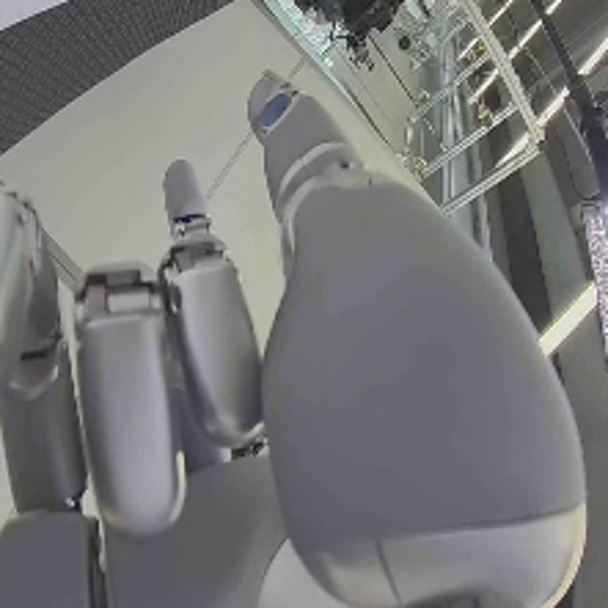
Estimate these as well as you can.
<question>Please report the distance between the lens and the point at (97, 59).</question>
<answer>0.318 m.</answer>
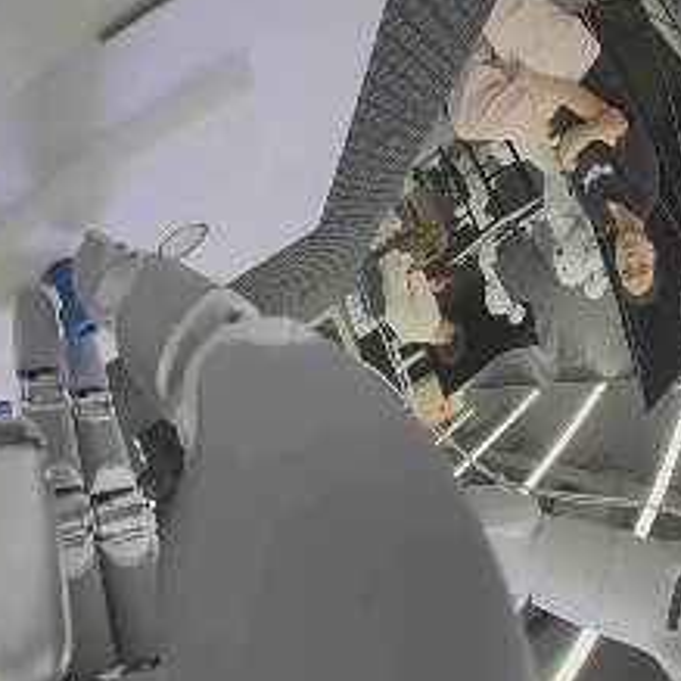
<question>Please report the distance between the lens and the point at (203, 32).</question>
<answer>0.086 m.</answer>
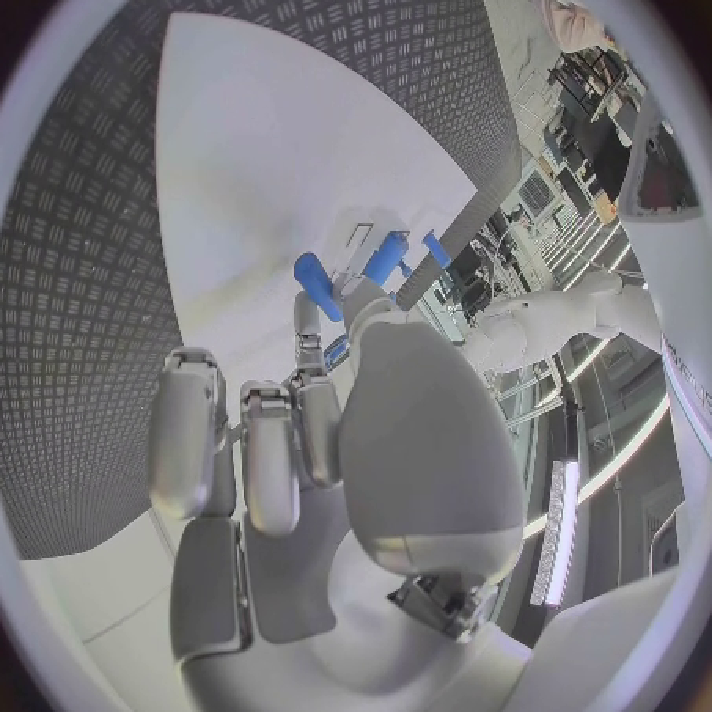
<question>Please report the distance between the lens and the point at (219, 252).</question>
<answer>0.090 m.</answer>
